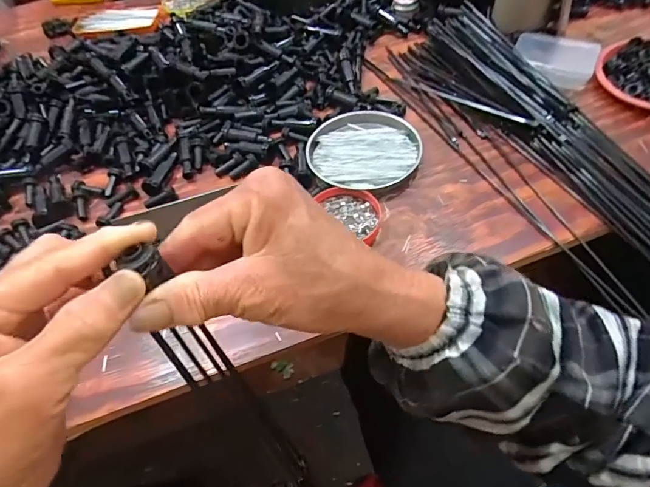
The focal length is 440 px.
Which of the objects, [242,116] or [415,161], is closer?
[415,161]

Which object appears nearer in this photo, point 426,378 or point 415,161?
point 426,378

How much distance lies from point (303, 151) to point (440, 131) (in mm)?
175

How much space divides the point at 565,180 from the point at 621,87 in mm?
184

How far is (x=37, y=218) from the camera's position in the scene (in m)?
0.51

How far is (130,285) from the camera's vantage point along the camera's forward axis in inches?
7.62

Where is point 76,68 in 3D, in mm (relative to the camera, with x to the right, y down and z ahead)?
(-375, -264, 659)

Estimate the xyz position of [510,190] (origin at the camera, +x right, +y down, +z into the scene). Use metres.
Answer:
(0.208, -0.060, 0.490)

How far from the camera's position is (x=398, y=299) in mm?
206

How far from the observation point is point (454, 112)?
56.8 centimetres

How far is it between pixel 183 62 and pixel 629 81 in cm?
59.0

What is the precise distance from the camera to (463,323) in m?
0.22

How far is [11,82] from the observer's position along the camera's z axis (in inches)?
26.60

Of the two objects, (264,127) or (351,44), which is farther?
(351,44)

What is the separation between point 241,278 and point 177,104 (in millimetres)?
493

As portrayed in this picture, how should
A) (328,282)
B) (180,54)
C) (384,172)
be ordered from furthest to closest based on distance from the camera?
(180,54), (384,172), (328,282)

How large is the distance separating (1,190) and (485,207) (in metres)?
0.57

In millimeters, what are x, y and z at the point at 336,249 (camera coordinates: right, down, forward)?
(5, 3, 197)

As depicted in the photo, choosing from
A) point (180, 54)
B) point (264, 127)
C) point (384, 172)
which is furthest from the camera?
point (180, 54)

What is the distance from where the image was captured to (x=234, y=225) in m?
0.20

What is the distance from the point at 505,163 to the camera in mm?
510

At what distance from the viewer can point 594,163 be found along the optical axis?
0.47m

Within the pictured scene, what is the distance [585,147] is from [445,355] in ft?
1.24
